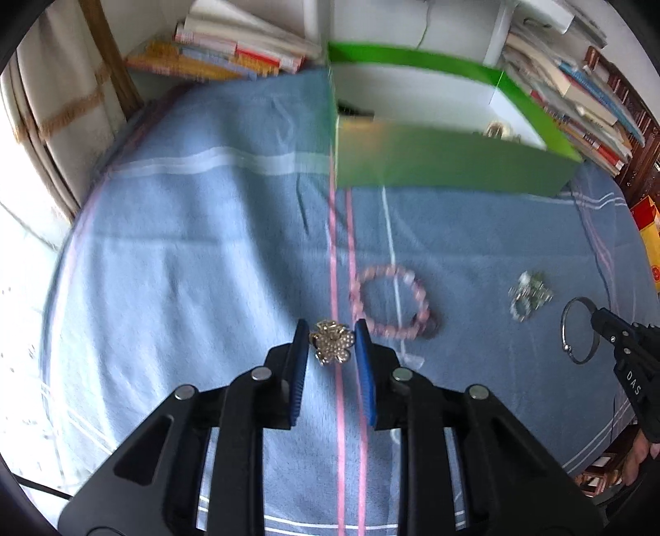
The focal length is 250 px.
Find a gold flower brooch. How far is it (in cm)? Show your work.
Location: (332, 342)
Endpoints: (330, 319), (334, 363)
Span in the image = √((334 - 330)² + (363 - 319)²) = 44 px
Actual span ≈ 2.3 cm
Depth = focal length × actual span / span in the image = 250 × 2.3 / 44 = 13.1 cm
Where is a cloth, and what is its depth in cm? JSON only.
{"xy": [185, 267], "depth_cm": 18.5}
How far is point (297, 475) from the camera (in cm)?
12.1
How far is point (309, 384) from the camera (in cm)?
14.9
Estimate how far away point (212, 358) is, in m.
0.15
